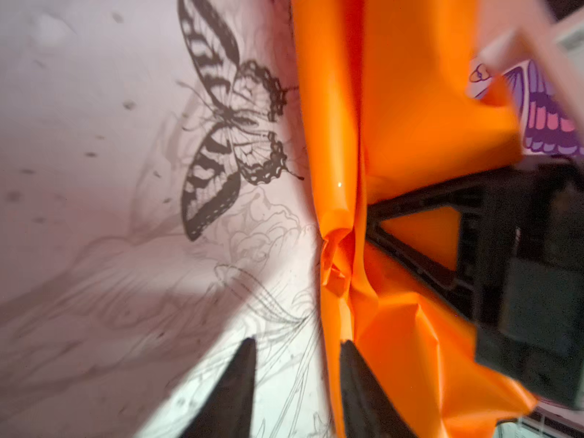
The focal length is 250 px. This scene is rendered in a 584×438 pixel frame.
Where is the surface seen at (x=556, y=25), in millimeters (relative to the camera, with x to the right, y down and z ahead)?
(86, -59, 77)

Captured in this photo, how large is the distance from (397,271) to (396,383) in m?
0.06

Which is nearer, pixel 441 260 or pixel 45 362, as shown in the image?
pixel 45 362

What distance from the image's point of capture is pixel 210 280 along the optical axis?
10.1cm

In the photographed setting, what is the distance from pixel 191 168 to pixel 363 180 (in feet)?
0.26

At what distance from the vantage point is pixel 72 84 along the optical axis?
0.07 meters

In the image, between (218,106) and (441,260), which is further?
(441,260)

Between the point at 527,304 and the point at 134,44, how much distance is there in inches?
5.98

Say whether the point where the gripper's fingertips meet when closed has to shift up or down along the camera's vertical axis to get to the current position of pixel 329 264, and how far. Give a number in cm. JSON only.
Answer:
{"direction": "up", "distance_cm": 2.6}

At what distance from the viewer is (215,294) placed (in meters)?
0.10

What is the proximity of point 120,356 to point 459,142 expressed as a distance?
14.2 cm

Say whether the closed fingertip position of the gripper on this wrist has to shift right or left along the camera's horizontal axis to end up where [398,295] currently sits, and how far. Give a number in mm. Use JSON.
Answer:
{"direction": "right", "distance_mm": 58}

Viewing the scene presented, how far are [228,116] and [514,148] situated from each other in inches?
4.52

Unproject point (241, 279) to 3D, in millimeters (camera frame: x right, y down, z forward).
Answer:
(-23, 25, 111)

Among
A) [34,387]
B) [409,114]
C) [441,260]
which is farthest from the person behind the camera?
[441,260]

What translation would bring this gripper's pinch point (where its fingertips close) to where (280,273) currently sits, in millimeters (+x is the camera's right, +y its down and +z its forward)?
(-7, -23, 32)

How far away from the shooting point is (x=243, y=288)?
112mm

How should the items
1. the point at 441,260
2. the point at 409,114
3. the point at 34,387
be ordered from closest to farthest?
the point at 34,387 → the point at 409,114 → the point at 441,260

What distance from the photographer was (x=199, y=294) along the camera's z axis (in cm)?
9.9

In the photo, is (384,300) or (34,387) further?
(384,300)

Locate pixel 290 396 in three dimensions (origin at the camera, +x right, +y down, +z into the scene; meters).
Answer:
(-0.001, 0.090, 0.135)

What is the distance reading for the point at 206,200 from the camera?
99 millimetres

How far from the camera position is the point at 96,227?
7.6cm

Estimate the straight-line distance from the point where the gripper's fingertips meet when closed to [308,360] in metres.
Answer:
0.06

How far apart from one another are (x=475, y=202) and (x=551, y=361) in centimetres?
5.6

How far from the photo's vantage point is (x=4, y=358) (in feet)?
0.21

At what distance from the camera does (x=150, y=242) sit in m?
0.09
